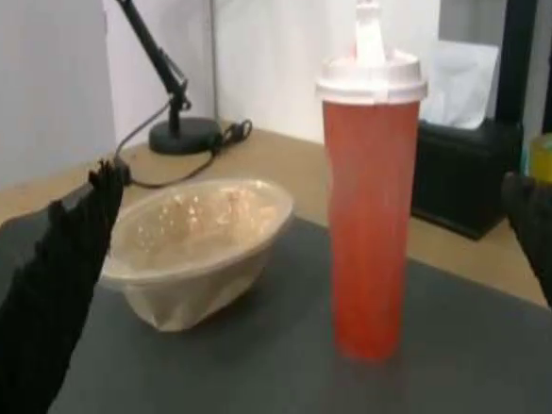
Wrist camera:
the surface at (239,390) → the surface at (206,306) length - 7.7 centimeters.
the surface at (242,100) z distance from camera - 106.1 centimeters.
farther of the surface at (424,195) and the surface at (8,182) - The surface at (8,182).
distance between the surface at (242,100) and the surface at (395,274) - 74.3 centimeters.
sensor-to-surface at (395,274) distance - 37.6 centimeters.
